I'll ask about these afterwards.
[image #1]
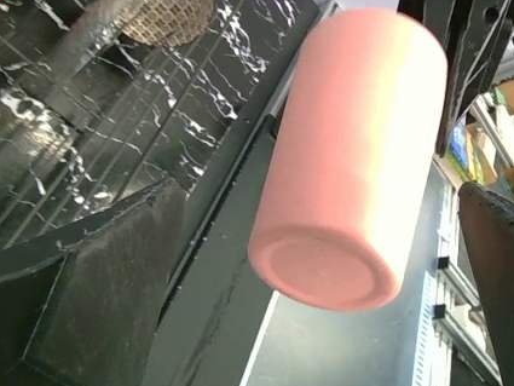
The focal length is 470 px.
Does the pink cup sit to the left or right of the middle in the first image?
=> right
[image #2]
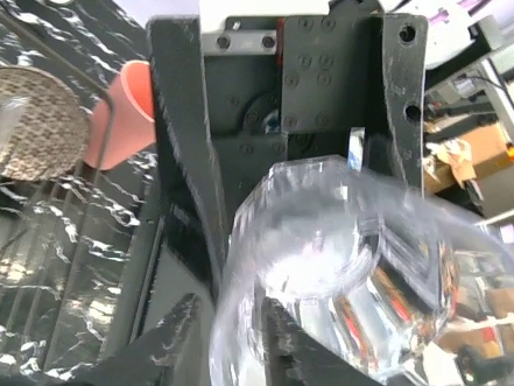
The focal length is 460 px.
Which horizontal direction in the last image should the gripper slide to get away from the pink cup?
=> right
